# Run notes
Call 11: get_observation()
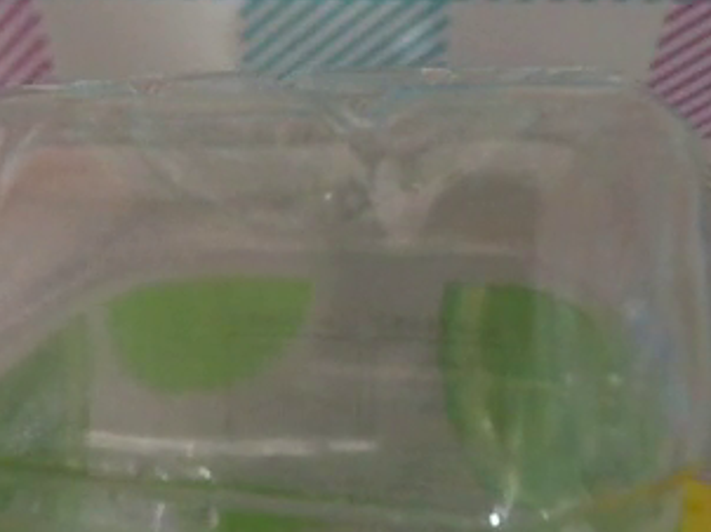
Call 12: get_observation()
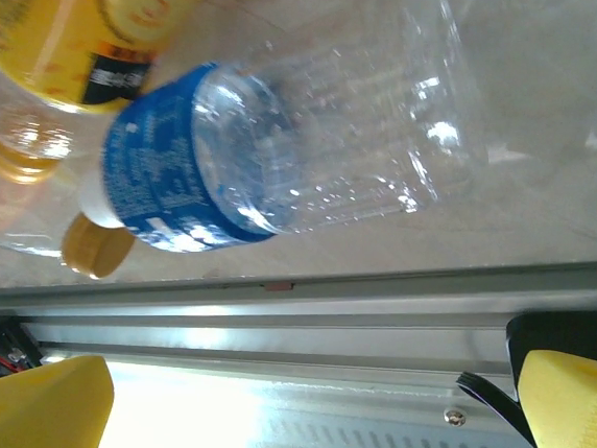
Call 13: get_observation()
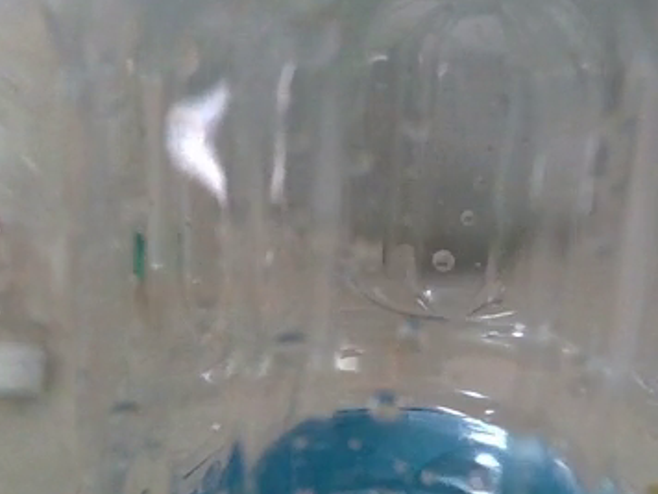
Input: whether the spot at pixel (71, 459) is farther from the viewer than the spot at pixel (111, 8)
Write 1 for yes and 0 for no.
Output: 0
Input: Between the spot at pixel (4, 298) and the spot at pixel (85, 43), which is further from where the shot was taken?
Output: The spot at pixel (85, 43)
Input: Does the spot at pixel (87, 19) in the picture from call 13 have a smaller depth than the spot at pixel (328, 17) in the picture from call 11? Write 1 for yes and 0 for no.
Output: 0
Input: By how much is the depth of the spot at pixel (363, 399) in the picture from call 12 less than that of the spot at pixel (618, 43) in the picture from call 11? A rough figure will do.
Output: 15 cm
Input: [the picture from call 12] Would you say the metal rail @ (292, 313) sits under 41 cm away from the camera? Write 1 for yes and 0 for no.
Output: 1
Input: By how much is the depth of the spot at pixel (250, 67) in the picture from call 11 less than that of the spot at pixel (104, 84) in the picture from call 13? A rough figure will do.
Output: 10 cm
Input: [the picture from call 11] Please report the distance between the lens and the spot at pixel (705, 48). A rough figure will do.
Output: 39 cm
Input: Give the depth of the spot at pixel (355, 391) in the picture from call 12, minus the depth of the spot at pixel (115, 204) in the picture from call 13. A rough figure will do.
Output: -26 cm
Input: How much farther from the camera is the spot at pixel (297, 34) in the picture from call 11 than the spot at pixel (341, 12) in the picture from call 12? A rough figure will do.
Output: 24 cm
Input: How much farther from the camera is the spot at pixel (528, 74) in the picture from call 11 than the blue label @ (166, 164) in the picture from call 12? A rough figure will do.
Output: 25 cm
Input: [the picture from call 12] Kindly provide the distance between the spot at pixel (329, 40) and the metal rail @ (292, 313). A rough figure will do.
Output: 14 cm
